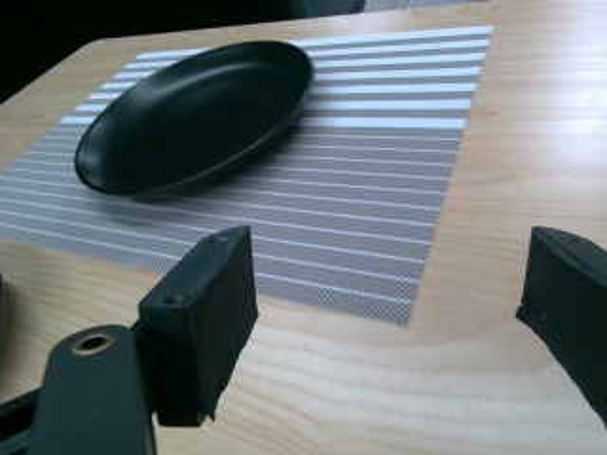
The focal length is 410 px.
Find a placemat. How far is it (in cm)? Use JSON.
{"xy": [334, 200], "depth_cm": 26.8}
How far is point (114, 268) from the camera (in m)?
0.28
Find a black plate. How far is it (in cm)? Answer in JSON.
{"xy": [203, 112], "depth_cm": 37.9}
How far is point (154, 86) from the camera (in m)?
0.40
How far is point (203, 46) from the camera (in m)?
0.50
